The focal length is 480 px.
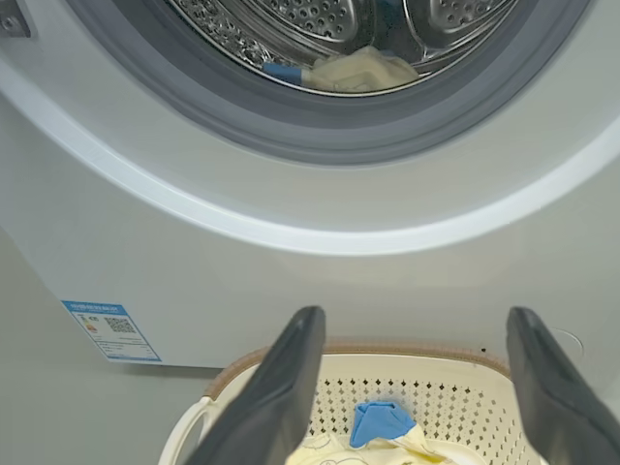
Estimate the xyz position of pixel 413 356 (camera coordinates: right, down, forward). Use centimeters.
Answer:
(9.4, 11.5, 42.8)

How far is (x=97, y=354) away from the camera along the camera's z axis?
2.195 ft

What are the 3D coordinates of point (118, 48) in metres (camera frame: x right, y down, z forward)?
(-0.121, -0.118, 0.341)

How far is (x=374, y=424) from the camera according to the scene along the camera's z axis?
1.556ft

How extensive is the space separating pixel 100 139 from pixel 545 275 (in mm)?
370

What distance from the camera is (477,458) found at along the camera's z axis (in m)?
0.458

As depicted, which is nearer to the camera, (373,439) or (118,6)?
(118,6)

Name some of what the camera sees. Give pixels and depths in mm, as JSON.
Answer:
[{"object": "blue label sticker", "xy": [111, 329], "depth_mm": 568}]

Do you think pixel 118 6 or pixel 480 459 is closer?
pixel 118 6

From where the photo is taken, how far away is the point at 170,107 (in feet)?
1.199

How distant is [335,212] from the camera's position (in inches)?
15.83

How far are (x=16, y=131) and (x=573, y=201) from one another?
1.328 ft

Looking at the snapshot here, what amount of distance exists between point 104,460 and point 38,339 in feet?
0.745

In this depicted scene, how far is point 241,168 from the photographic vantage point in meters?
0.392

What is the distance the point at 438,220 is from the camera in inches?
14.95

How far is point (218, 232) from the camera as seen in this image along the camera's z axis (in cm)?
41.9

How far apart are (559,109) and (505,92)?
40 millimetres
